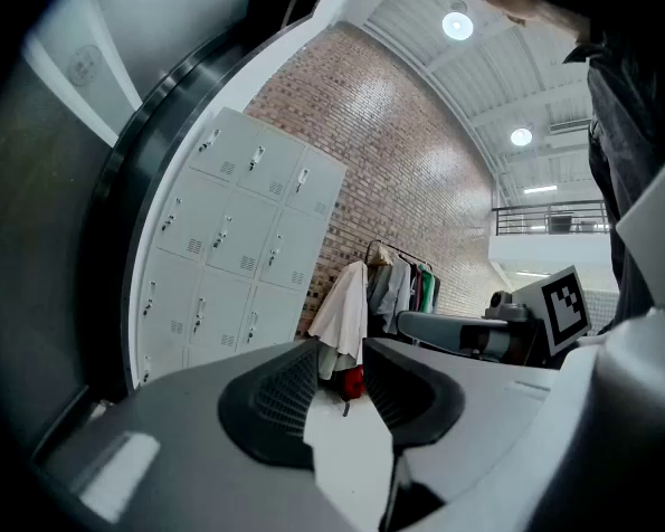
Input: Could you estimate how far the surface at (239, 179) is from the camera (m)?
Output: Around 0.790 metres
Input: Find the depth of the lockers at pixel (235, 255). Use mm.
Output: Around 821 millimetres
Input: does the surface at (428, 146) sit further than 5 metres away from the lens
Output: No
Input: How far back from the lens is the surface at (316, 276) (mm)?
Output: Around 1494 millimetres
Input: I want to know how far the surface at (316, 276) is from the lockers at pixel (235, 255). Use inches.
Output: Around 30.8 inches
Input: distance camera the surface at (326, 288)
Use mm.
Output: Around 1547 millimetres
